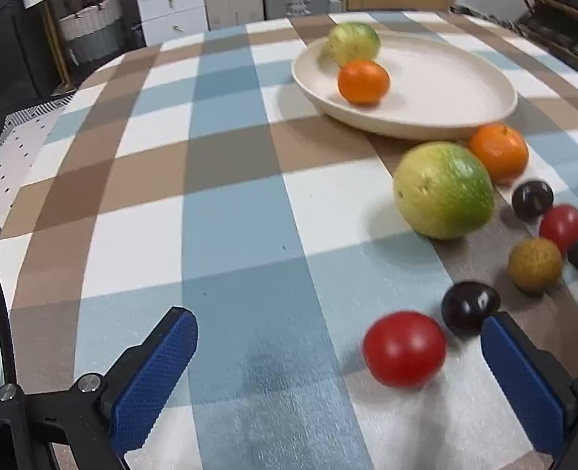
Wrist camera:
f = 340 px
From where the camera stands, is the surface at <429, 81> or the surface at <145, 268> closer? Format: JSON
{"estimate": "surface at <145, 268>"}
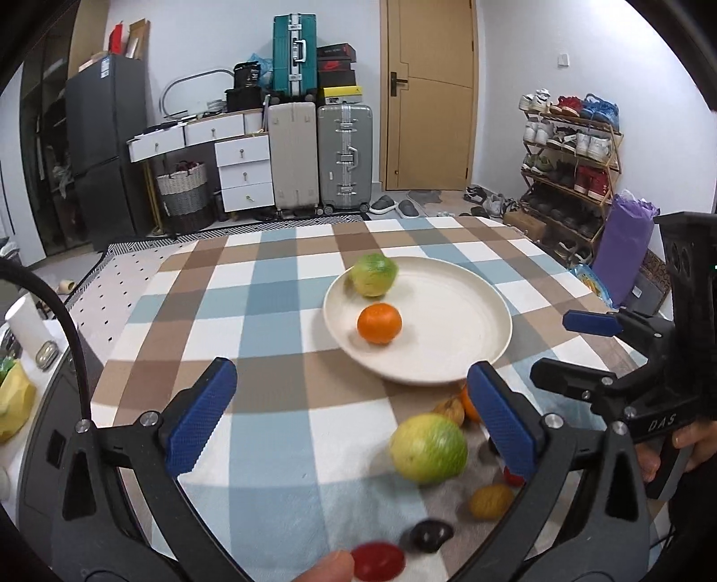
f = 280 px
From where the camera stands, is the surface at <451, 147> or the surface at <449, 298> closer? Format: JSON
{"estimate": "surface at <449, 298>"}
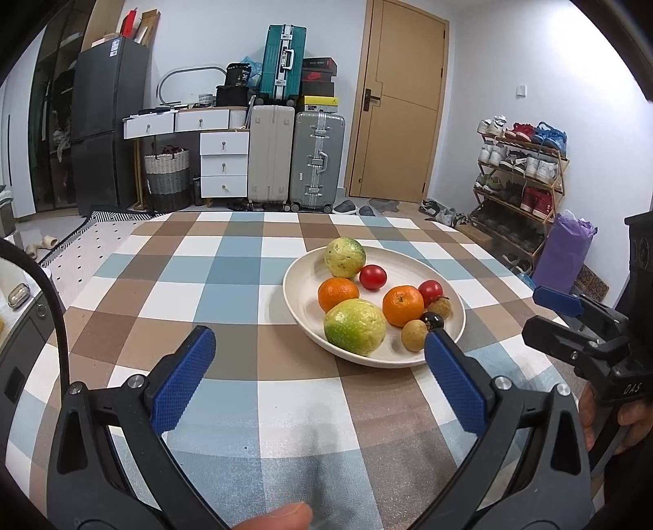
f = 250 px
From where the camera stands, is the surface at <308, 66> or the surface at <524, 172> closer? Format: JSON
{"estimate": "surface at <524, 172>"}
